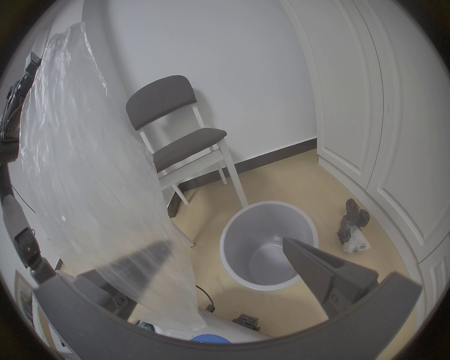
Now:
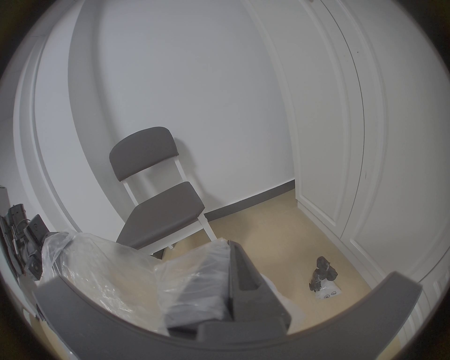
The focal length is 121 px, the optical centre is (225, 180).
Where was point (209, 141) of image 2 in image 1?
[228, 90]
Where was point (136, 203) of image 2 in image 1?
[151, 151]
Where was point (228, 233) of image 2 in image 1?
[247, 187]
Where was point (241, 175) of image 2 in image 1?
[261, 127]
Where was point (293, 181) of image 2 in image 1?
[314, 139]
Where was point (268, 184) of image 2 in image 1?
[288, 140]
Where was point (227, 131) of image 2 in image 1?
[246, 81]
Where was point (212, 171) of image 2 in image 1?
[231, 122]
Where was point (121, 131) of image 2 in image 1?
[137, 87]
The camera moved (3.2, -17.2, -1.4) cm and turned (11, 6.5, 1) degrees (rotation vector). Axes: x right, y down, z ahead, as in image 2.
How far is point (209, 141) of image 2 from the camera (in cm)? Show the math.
In image 1: (228, 90)
Lens distortion: too large to triangulate
Estimated depth ≈ 74.5 cm
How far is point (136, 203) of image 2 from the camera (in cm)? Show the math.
In image 1: (151, 151)
Lens distortion: too large to triangulate
Estimated depth ≈ 61.3 cm
